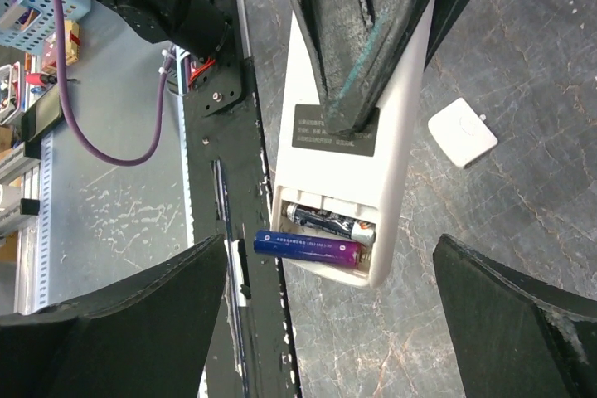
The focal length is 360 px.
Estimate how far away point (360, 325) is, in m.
0.305
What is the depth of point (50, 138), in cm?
64.9
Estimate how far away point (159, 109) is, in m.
0.463
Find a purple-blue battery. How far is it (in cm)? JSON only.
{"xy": [283, 245], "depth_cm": 14.4}
